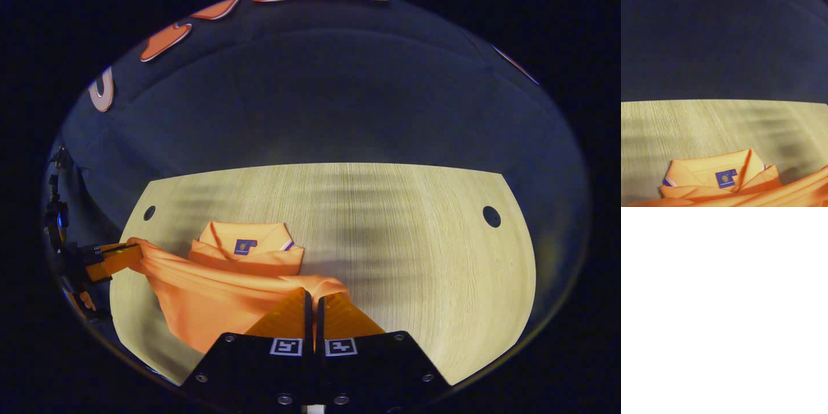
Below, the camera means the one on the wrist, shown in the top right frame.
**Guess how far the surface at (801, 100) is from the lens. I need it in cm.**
I'd estimate 61.8 centimeters.

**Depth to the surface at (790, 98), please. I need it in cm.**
Maybe 57.4 centimeters.

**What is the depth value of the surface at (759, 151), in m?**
Roughly 0.366 meters.

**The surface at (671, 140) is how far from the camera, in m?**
Looks like 0.311 meters.

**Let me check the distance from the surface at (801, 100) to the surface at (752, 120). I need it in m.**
Around 0.281 meters, point to point.

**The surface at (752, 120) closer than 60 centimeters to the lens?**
Yes

